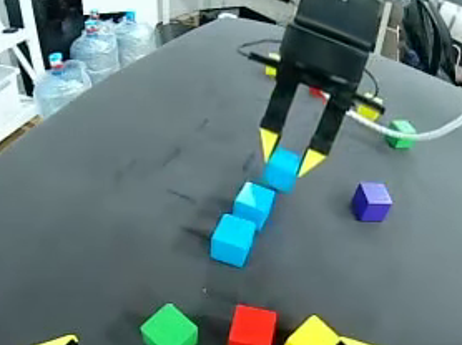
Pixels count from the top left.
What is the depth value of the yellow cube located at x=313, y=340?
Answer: The depth is 22.9 cm.
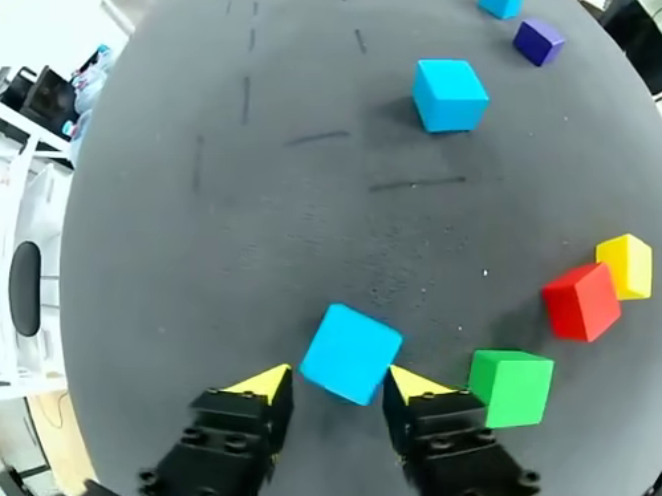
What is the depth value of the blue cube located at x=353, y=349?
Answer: The depth is 10.1 cm.
